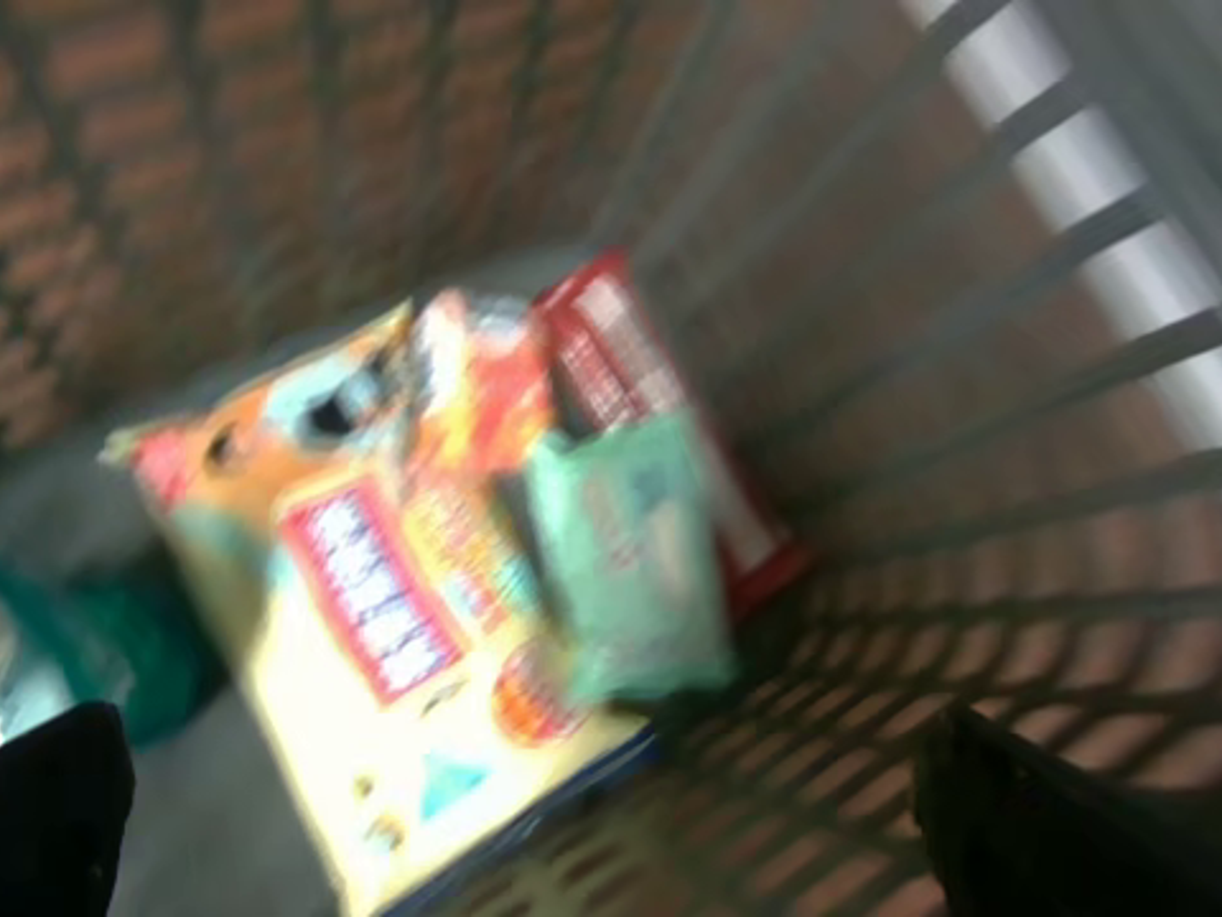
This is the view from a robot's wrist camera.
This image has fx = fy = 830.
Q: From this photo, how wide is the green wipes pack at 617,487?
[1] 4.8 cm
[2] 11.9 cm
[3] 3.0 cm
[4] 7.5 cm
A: 4
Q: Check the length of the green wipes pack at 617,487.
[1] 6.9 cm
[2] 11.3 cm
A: 2
